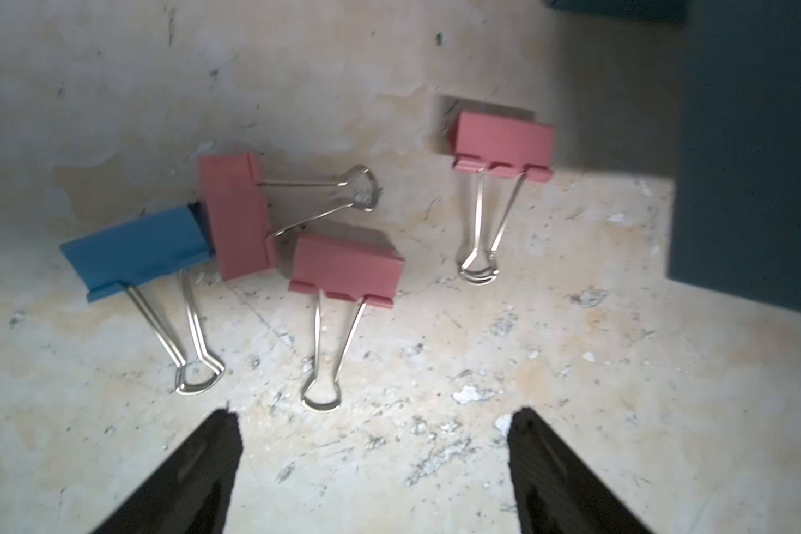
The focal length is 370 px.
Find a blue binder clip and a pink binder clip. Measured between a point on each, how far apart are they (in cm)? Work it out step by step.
Blue binder clip: pixel (144, 250), depth ≈ 15.4 cm
Pink binder clip: pixel (347, 270), depth ≈ 17.1 cm
Difference in the image plane ≈ 8.4 cm
Depth difference = 17.1 - 15.4 = 1.7 cm
Distance = √(difference in the image plane² + depth difference²) = √(8.4² + 1.7²) = 8.6 cm
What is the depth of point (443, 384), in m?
0.192
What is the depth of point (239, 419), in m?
0.175
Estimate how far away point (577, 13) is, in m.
0.206
